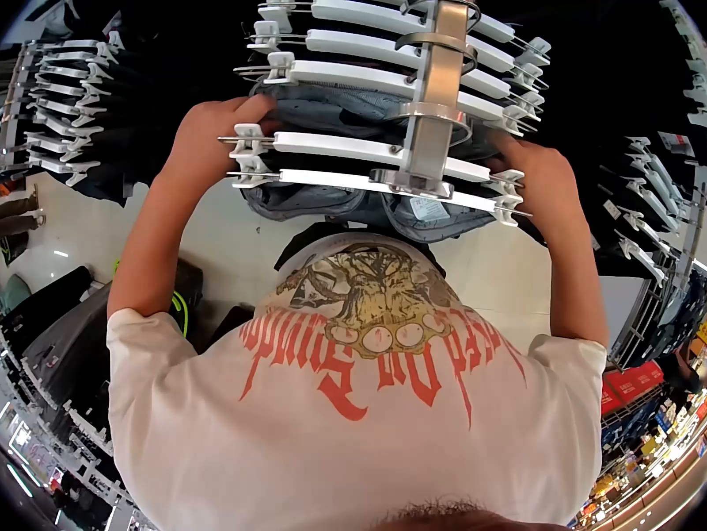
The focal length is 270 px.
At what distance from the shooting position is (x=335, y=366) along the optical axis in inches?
7.72

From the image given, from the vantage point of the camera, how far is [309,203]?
15.24 inches

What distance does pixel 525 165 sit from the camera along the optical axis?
224 mm

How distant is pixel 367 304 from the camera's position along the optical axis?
0.921 ft

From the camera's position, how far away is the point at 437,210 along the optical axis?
378 millimetres

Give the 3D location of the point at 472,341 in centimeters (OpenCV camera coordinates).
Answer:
(11.1, 7.1, 22.9)

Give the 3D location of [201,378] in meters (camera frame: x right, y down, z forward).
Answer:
(-0.130, 0.097, 0.191)

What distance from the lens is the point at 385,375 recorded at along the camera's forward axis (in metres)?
0.19

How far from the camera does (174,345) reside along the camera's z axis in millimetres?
246

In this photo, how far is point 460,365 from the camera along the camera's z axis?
0.20 metres

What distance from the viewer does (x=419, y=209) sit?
1.296 feet

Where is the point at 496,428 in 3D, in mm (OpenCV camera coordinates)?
(101, 117, 147)
